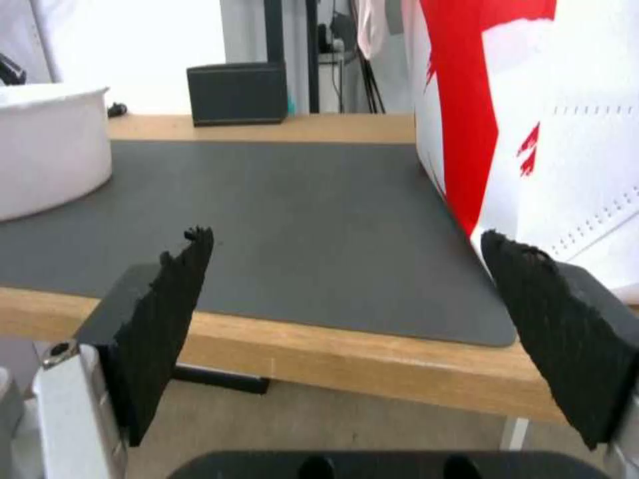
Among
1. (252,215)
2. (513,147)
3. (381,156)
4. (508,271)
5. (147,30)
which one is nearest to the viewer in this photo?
(508,271)

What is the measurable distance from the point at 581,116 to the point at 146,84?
990mm

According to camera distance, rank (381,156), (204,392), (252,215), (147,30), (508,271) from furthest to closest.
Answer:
(204,392)
(147,30)
(381,156)
(252,215)
(508,271)

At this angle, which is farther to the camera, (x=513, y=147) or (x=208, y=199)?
(x=208, y=199)

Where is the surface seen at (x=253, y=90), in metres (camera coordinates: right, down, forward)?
(-0.149, -0.246, 0.698)

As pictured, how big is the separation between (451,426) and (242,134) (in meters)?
1.013

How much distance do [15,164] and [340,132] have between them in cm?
47.4

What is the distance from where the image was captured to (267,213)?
34.1 centimetres

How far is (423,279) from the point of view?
24.1 centimetres

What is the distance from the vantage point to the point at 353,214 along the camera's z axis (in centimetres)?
33.0

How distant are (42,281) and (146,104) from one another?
0.772 metres

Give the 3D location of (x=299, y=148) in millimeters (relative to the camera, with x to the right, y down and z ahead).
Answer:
(-37, -116, 536)

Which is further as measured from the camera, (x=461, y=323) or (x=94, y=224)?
(x=94, y=224)

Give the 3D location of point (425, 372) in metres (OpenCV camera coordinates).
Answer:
(0.058, 0.055, 0.182)

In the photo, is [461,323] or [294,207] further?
[294,207]

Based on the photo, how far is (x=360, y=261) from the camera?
0.262 m

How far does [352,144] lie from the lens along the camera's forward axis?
0.541 meters

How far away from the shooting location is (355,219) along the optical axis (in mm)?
322

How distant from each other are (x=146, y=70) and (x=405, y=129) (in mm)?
711

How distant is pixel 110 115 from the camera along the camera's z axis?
0.888 m

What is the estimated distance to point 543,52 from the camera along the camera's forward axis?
0.577ft

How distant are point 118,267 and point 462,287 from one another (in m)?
0.275

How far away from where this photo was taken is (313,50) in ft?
4.561
